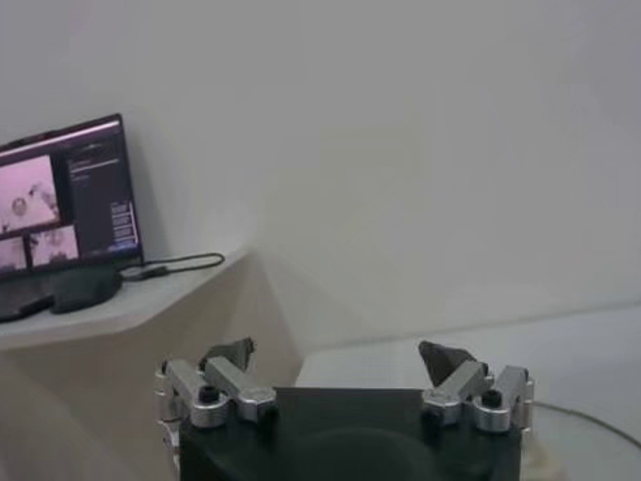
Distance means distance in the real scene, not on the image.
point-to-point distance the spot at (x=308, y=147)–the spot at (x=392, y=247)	209 mm.
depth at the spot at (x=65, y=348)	805 mm.
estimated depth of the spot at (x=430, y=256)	685 mm.
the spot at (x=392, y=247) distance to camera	692 mm.
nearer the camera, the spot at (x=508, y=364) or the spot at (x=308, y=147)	The spot at (x=508, y=364).
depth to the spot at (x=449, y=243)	678 mm.
